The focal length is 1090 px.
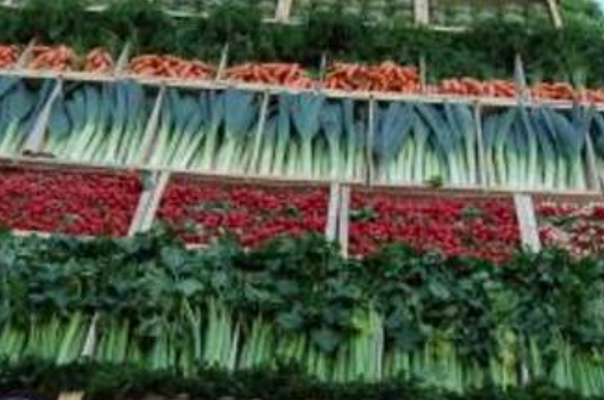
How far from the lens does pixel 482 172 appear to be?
256 inches

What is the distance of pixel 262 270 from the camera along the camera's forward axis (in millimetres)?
5178

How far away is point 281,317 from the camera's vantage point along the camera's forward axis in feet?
16.1

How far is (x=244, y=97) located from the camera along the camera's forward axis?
22.8ft

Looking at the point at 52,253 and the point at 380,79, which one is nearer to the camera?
the point at 52,253

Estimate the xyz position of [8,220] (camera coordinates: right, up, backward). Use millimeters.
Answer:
(-1559, -106, -5870)

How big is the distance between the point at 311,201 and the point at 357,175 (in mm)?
544

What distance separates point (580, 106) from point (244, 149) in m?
2.21

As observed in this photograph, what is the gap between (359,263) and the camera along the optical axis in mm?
5201

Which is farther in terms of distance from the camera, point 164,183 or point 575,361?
point 164,183

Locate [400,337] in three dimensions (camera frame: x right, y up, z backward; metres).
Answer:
(0.44, -0.62, -4.90)

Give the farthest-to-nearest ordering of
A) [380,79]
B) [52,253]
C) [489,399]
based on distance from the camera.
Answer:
[380,79] → [52,253] → [489,399]

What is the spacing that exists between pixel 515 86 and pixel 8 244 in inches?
146

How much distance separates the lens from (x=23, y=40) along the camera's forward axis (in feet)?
26.3

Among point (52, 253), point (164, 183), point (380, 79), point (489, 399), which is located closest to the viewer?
point (489, 399)

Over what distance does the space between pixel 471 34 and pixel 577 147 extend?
5.18ft

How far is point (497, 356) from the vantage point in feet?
15.9

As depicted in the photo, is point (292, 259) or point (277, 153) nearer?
point (292, 259)

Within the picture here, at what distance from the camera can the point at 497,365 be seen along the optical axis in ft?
15.9

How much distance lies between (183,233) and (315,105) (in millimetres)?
1576

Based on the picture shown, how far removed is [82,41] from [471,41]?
2.80 metres

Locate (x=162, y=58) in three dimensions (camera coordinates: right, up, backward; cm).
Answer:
(-96, 98, -756)

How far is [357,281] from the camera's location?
5.08 m
